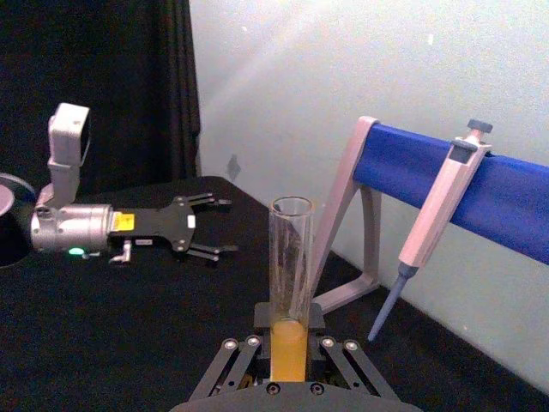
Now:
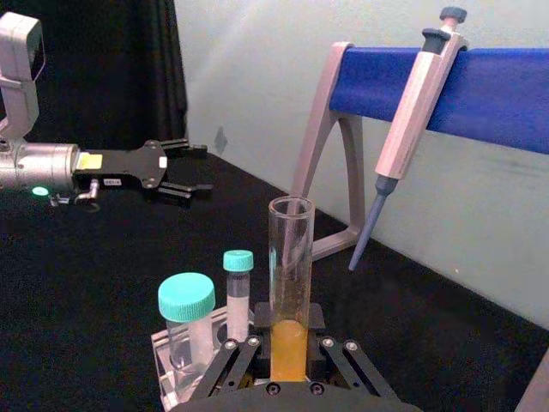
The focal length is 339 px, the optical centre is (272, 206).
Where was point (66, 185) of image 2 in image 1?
[101, 246]
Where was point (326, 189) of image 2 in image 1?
[340, 232]
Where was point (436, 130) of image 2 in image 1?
[458, 224]
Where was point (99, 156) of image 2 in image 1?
[132, 216]
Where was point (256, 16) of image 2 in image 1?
[276, 58]
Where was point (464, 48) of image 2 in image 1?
[489, 154]
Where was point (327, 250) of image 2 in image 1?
[341, 301]
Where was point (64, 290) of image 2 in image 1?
[95, 341]
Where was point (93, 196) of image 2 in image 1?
[128, 259]
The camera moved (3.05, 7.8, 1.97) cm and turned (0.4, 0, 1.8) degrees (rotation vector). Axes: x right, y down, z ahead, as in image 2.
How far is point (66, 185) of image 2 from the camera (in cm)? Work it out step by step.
Match in image 1: (101, 246)
Lens distortion: small
Without the rotation = (101, 246) rotated by (-0.4, 0, -1.8) degrees = (102, 254)
Disparity in y = 254 - 185 = 69 px
Pixels from centre = 254 - 206 = 48 px
Depth = (focal length · move down - pixels from centre · move ahead) / disparity = (339 · 7.8 - 48 · 1.97) / 69 = (2644.2 - 94.56) / 69 = 2549.64 / 69 = 37.0 cm
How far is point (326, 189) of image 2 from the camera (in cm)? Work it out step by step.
Match in image 1: (340, 232)
Lens distortion: small
Without the rotation = (340, 232) rotated by (-0.4, 0, -1.8) degrees = (341, 232)
Disparity in y = 232 - 189 = 43 px
Pixels from centre = 232 - 206 = 26 px
Depth = (focal length · move down - pixels from centre · move ahead) / disparity = (339 · 7.8 - 26 · 1.97) / 43 = (2644.2 - 51.22) / 43 = 2592.98 / 43 = 60.3 cm
